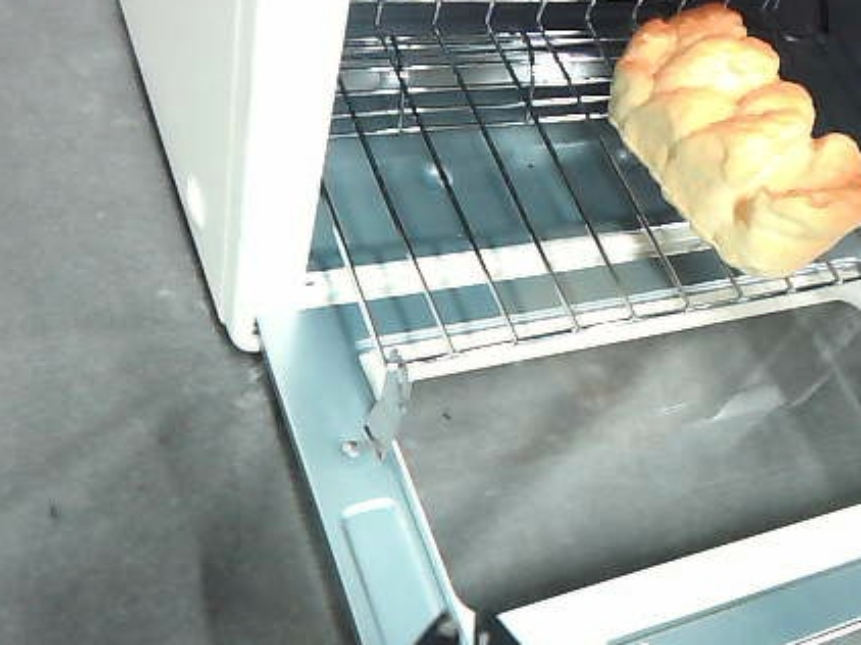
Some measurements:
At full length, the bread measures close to 11.8 cm.
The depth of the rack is 41.8 cm.
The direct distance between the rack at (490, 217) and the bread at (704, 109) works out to 10.6 cm.
